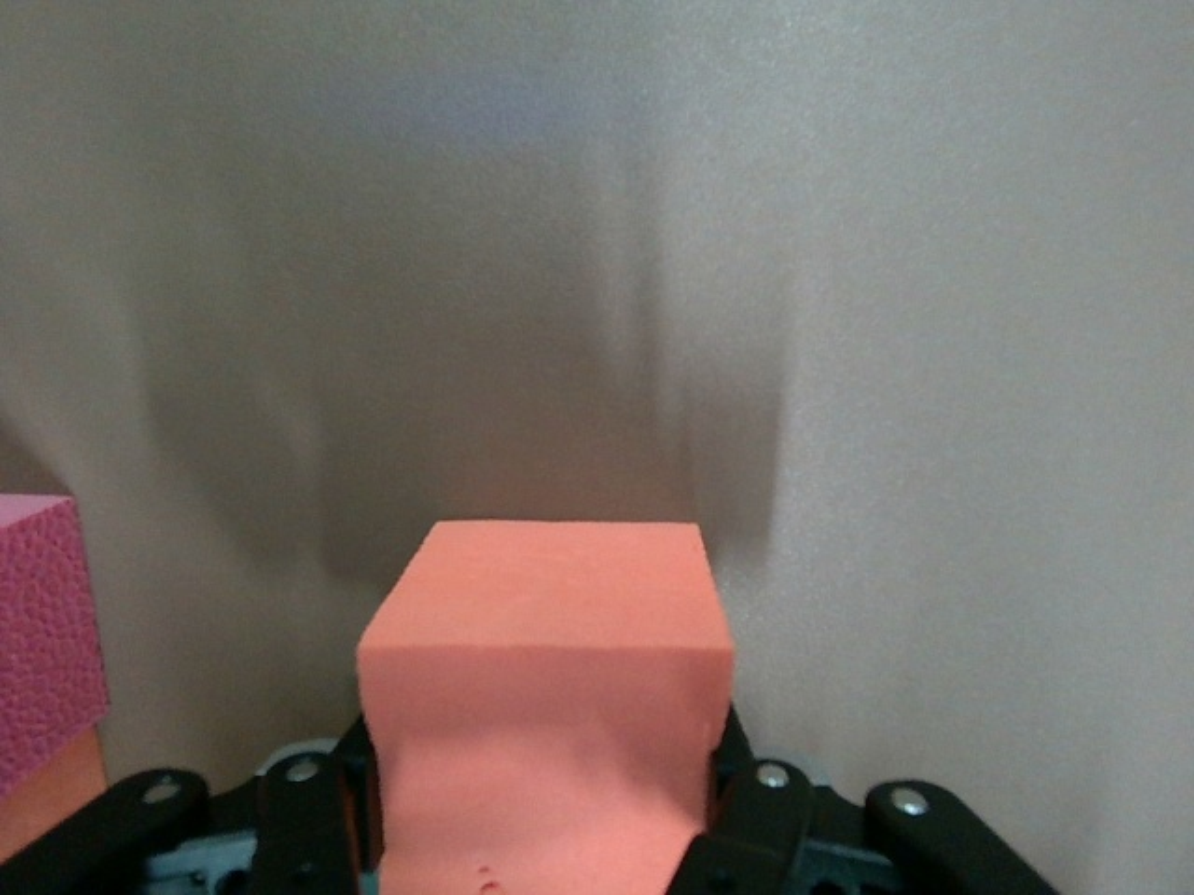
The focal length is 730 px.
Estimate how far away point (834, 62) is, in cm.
14.6
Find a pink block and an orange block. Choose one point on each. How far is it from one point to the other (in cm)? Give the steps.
Pink block: at (51, 666), depth ~ 16.9 cm
Orange block: at (545, 662), depth ~ 11.5 cm
Offset in the image plane ~ 12.2 cm
Depth offset = 16.9 - 11.5 = 5.4 cm
Total distance = sqrt(offset in the image plane**2 + depth offset**2) = sqrt(12.2**2 + 5.4**2) = 13.3 cm
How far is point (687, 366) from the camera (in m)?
0.16
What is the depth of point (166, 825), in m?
0.10
